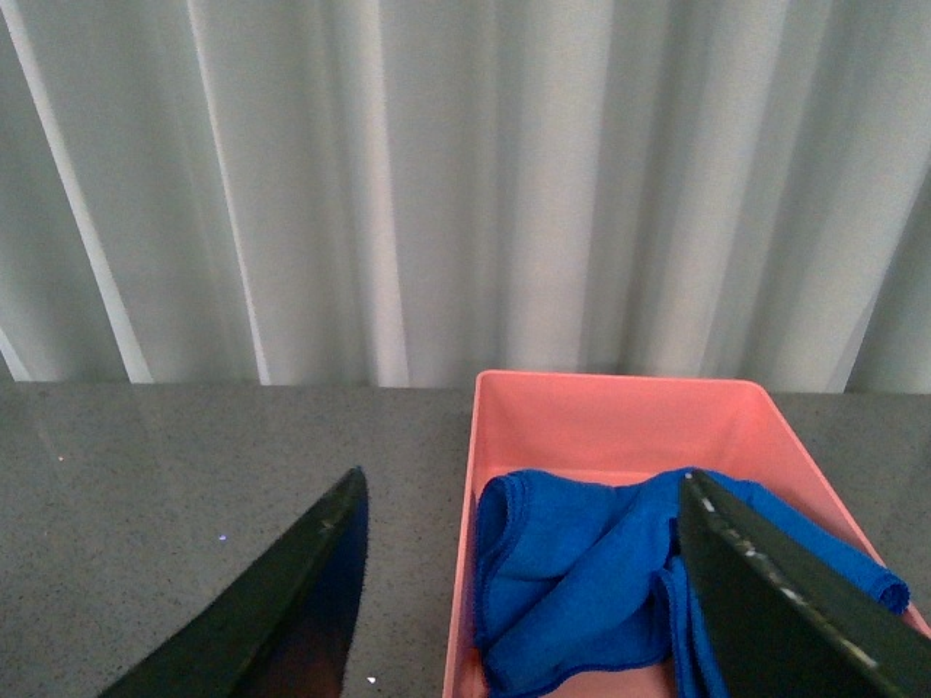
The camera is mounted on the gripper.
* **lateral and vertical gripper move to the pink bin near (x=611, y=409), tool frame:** 12.2 cm to the right; 23.3 cm down
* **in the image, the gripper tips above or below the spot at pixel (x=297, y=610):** above
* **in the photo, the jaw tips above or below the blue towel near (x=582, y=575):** above
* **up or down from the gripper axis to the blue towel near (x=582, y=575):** down
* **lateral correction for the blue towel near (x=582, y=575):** right
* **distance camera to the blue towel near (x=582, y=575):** 37.5 cm
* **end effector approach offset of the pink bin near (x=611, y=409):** 35.2 cm
